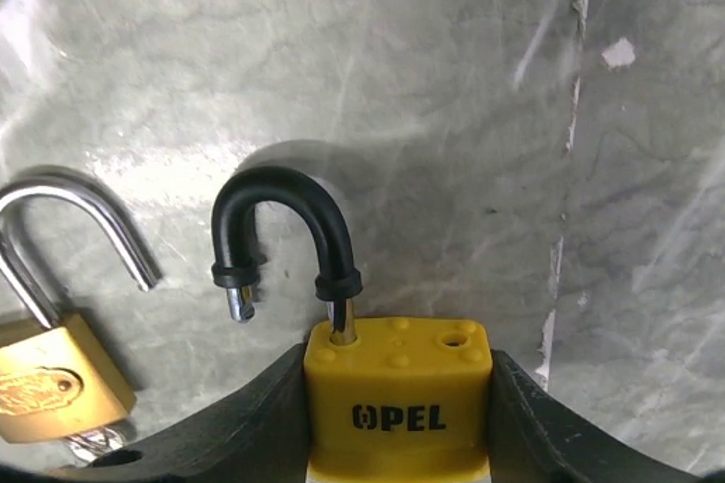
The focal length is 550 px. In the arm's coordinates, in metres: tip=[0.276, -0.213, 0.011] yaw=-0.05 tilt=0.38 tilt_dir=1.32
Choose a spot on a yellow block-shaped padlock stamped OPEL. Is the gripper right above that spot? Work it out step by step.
Yellow block-shaped padlock stamped OPEL: at (397, 414)
Spot straight below the gripper: (405, 359)
Gap right in the image: about -0.003 m
Gap up in the image: about 0.003 m
Image right, in the arm's axes = (cos(yaw), sin(yaw)) = (cos(-0.05), sin(-0.05)) = (0.999, -0.050)
Image up, in the arm's axes = (-sin(yaw), cos(yaw)) = (0.050, 0.999)
Move = gap right * image right + gap up * image up = -0.003 * (0.999, -0.050) + 0.003 * (0.050, 0.999) = (-0.003, 0.003) m
Goal = tip + move = (0.276, -0.213) + (-0.003, 0.003) = (0.273, -0.210) m
Length of the move = sqrt((-0.003)^2 + 0.003^2) = 0.004 m
Lined up (within 0.02 m)? 0.004 < 0.02, so yes
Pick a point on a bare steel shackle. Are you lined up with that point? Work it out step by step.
Bare steel shackle: at (28, 289)
Spot straight below the gripper: (405, 359)
Gap right in the image: about -0.093 m
Gap up in the image: about 0.022 m
Image right, in the arm's axes = (cos(yaw), sin(yaw)) = (cos(-0.05), sin(-0.05)) = (0.999, -0.050)
Image up, in the arm's axes = (-sin(yaw), cos(yaw)) = (0.050, 0.999)
Move = gap right * image right + gap up * image up = -0.093 * (0.999, -0.050) + 0.022 * (0.050, 0.999) = (-0.092, 0.027) m
Goal = tip + move = (0.276, -0.213) + (-0.092, 0.027) = (0.184, -0.186) m
Length of the move = sqrt((-0.092)^2 + 0.027^2) = 0.096 m
Lined up (within 0.02 m)? 0.096 >= 0.02, so no
